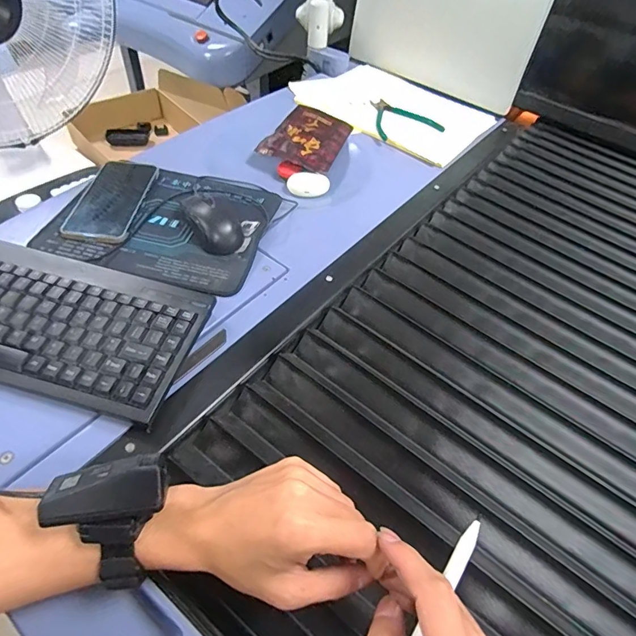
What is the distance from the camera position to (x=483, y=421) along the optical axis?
433 millimetres

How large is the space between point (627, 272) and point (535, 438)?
1.054ft

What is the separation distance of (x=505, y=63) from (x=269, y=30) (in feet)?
2.843

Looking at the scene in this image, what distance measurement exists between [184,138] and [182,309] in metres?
0.370

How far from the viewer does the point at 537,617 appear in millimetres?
328

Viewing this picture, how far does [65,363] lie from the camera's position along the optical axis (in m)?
0.384

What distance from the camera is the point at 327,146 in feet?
2.281

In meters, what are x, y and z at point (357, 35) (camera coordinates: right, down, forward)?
(0.080, -0.575, 0.883)

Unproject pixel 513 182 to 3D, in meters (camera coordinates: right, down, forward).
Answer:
(0.320, -0.223, 0.710)

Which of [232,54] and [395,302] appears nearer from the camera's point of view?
[395,302]

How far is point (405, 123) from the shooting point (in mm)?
763

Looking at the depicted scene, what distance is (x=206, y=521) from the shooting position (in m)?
0.279

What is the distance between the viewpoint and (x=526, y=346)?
500 mm

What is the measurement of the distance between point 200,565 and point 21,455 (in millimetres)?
188

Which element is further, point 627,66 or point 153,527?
point 627,66

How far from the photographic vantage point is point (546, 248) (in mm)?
609

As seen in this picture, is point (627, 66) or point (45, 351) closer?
point (45, 351)

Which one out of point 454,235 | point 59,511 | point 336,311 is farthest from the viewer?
point 454,235

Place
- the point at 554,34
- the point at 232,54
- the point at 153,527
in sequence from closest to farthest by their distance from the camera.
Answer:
the point at 153,527 → the point at 232,54 → the point at 554,34

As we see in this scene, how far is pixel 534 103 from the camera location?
0.798 meters

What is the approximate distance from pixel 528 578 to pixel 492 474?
83 mm

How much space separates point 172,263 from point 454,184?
0.444 metres

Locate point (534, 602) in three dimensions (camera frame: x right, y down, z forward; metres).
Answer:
(0.167, 0.219, 0.333)
